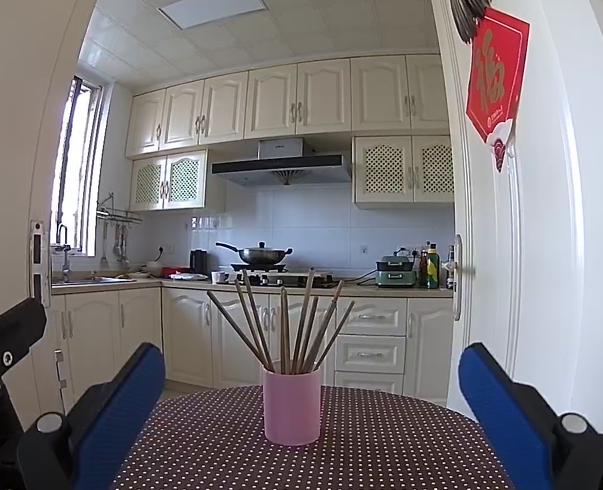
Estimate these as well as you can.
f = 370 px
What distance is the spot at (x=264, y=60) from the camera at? 2.40 metres
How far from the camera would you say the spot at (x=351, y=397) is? 0.64 metres
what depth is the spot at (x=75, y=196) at 2.40 metres
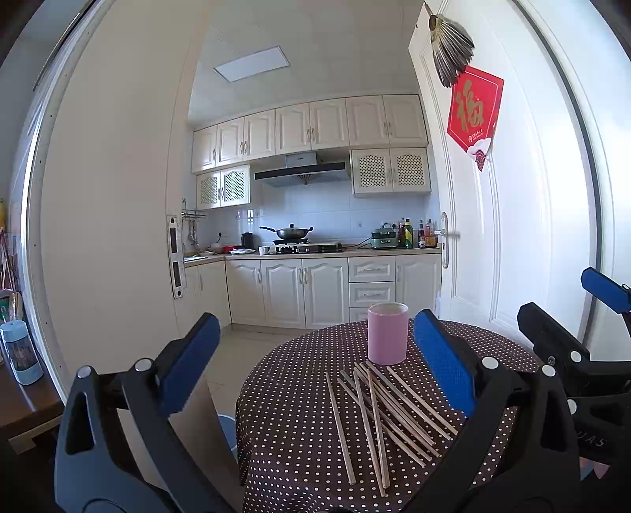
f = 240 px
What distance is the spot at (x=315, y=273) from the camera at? 2.15 metres
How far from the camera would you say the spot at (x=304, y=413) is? 0.31 metres
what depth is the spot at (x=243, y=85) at 1.84 metres
